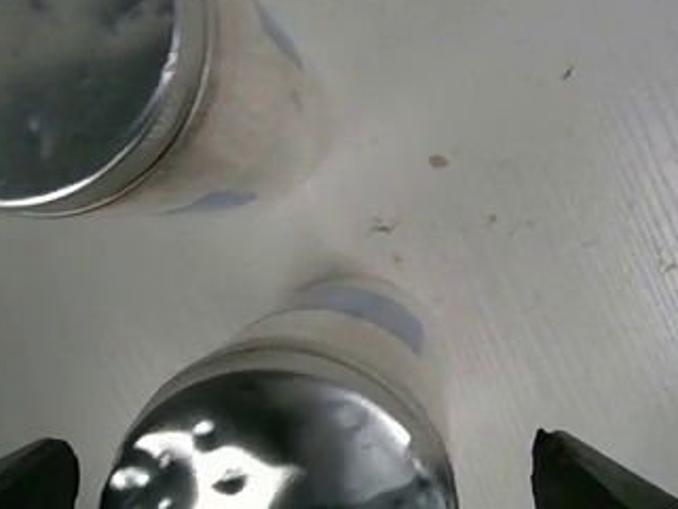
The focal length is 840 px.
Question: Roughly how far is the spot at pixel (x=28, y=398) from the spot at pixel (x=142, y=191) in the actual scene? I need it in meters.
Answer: 0.174 m.

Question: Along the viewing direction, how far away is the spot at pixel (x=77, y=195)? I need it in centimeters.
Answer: 12.7 cm.

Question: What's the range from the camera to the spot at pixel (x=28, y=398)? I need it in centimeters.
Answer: 28.5 cm.

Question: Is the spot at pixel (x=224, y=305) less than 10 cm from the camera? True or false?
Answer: False.

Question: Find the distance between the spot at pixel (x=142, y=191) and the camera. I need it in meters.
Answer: 0.140 m.

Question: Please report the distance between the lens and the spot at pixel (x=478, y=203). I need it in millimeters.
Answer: 264 mm.

